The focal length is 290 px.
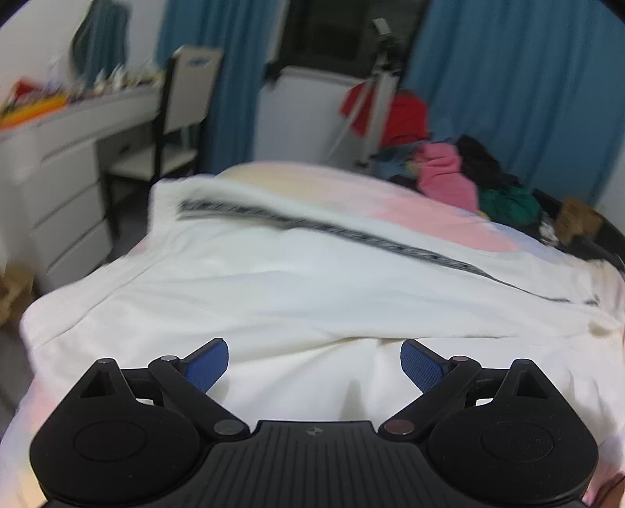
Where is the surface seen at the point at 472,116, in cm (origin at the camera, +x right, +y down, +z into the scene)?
(94.9, -94.8, 137.3)

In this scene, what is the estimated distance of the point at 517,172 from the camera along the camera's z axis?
1.456 m

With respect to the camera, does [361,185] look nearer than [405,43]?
Yes

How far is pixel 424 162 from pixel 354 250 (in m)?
1.221

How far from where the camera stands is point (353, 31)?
133.3cm

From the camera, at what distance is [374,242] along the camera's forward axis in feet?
1.361

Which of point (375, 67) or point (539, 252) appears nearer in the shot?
point (539, 252)

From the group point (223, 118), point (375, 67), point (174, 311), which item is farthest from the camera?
point (223, 118)

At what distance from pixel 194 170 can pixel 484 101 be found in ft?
5.732

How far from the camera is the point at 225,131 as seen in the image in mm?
1699

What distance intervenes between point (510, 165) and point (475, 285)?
1.627 m

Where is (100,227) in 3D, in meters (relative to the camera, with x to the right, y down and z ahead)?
(-0.968, -0.218, 1.069)

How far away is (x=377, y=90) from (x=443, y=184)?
0.569 m

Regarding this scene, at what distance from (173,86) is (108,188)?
2.296 feet

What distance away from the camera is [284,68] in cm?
150.1

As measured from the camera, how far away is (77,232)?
0.937 meters

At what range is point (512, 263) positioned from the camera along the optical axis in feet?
1.705

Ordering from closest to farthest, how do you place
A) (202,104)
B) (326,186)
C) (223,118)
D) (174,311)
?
(174,311) < (326,186) < (202,104) < (223,118)

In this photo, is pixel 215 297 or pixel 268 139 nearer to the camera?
pixel 215 297

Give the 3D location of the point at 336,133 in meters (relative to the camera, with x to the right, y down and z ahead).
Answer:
(0.151, -0.892, 1.687)

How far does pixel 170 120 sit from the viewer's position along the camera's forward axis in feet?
3.479

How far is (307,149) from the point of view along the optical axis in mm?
1796

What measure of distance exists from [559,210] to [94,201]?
2635mm
